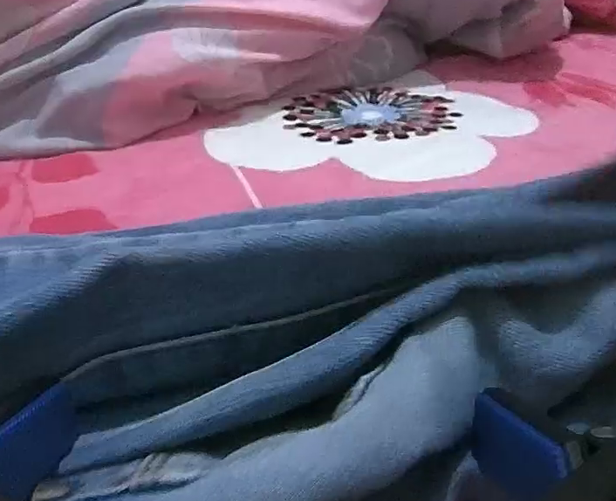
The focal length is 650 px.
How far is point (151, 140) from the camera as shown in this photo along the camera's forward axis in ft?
1.48

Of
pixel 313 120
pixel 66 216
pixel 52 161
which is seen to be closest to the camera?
pixel 66 216

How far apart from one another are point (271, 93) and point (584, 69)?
336 mm

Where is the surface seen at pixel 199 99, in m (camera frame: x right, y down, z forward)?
(-0.079, -0.111, 0.466)

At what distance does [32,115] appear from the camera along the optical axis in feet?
1.41

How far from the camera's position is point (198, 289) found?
139mm

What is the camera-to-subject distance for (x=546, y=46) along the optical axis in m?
0.66

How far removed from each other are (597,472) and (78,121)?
42.1 centimetres

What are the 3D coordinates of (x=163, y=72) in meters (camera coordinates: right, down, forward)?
(-0.100, -0.124, 0.437)

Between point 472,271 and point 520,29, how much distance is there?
0.49 m

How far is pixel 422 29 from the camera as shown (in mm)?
571

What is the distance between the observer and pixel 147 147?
43.7 cm

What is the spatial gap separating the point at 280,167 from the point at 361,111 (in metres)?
0.12

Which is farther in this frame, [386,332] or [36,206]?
[36,206]

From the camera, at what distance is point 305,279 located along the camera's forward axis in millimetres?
141

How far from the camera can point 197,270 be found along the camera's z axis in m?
0.14

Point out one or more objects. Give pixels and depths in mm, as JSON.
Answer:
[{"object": "pink flowered bedsheet", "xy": [112, 188], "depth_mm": 381}, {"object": "blue jeans", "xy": [269, 295], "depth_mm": 140}]

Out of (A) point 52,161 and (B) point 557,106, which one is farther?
(B) point 557,106
